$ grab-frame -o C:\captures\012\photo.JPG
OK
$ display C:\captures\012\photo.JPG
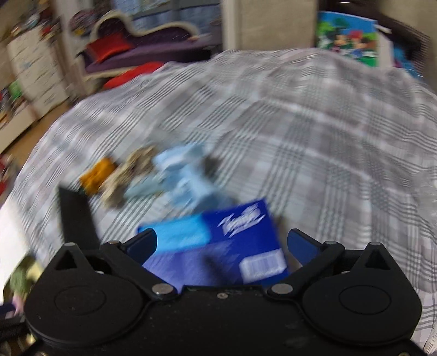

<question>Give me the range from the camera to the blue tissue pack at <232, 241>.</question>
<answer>The depth is 0.193 m.</answer>
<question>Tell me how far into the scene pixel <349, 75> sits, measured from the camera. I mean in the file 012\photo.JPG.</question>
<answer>Looks like 0.456 m.</answer>
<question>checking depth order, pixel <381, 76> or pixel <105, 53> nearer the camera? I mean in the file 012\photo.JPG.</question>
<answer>It's pixel <381, 76>.</answer>
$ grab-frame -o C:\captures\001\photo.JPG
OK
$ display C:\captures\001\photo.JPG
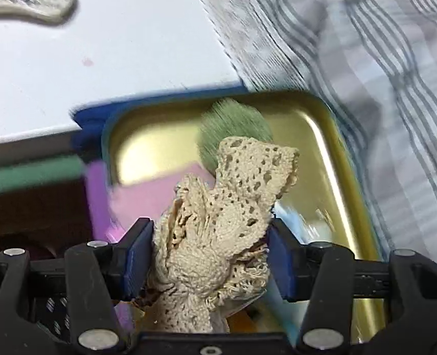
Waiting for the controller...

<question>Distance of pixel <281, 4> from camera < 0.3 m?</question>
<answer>no</answer>
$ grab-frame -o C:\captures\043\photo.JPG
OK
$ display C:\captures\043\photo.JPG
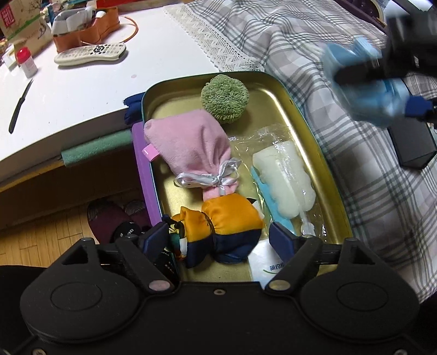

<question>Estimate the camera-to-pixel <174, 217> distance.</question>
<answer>0.168 m from the camera.</answer>
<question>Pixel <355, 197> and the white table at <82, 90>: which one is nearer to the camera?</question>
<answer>Pixel <355, 197>.</answer>
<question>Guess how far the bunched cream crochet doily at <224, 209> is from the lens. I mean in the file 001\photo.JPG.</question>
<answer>It's about 0.142 m away.</answer>
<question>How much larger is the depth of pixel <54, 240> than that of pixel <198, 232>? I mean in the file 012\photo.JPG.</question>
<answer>Just about 0.064 m.</answer>
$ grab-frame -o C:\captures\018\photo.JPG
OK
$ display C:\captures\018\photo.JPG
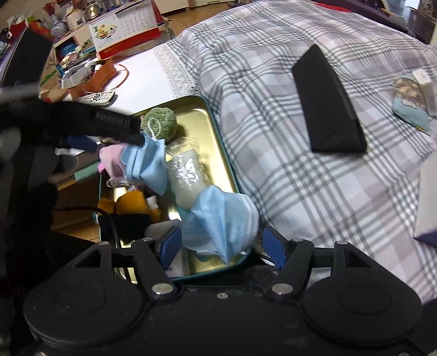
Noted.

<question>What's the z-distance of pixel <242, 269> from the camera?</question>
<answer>Roughly 0.226 m.</answer>
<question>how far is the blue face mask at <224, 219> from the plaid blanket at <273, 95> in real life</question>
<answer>Roughly 0.173 m.</answer>
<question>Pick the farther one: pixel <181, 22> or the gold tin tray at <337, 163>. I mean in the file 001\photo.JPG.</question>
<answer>Pixel <181, 22> lies farther out.</answer>
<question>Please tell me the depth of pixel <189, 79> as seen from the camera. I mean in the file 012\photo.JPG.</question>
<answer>0.543 m from the camera.</answer>
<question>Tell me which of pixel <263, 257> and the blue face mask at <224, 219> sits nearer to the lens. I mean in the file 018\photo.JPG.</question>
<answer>That would be the blue face mask at <224, 219>.</answer>
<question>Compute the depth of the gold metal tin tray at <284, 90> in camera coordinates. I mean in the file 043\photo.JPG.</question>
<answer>Roughly 0.263 m from the viewpoint.</answer>
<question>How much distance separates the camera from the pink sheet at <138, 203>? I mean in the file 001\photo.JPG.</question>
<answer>Looks like 0.251 m.</answer>
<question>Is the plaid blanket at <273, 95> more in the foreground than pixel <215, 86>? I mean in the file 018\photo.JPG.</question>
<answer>yes</answer>
